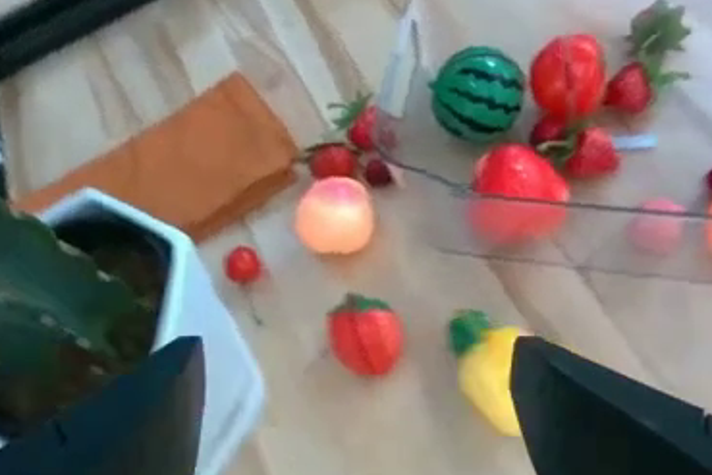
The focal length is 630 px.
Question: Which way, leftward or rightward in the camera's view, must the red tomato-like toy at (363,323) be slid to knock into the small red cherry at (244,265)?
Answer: Leftward

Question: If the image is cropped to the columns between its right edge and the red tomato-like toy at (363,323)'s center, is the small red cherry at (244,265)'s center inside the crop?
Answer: No

